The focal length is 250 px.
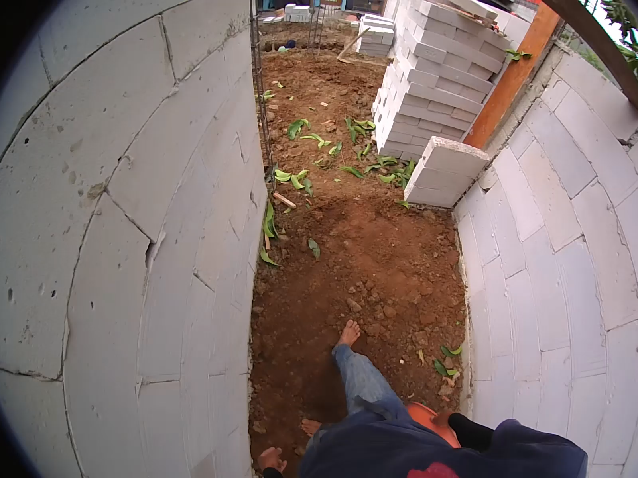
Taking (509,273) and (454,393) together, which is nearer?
(509,273)

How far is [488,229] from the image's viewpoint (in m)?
1.197

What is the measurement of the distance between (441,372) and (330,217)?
1223mm

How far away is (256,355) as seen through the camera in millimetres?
1162

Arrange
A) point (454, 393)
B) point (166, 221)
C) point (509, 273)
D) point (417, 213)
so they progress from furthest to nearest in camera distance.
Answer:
point (417, 213), point (454, 393), point (509, 273), point (166, 221)

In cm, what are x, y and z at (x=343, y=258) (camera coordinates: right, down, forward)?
(15.2, 12.0, 150.9)

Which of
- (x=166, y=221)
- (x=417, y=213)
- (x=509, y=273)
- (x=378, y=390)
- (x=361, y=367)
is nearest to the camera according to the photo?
(x=166, y=221)

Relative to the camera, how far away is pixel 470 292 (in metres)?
1.324

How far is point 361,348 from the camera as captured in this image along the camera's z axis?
1222 millimetres

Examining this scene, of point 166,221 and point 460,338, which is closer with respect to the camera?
point 166,221

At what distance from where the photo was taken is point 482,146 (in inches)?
47.24

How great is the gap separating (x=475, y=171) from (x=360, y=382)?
4.478 feet

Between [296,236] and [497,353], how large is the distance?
1.353 m

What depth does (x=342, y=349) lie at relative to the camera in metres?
1.065

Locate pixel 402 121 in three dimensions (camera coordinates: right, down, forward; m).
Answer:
(0.549, -0.813, 1.466)

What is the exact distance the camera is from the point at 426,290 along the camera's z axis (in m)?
1.362

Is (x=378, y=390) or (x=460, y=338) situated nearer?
(x=378, y=390)

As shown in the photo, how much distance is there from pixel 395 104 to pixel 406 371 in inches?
67.12

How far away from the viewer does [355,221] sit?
1.616 meters

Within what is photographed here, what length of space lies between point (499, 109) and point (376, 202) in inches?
41.27

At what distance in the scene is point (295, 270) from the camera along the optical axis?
4.666 feet

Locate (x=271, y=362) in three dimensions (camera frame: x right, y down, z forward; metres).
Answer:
(-0.267, 0.650, 1.175)

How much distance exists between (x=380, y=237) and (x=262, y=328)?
36.01 inches
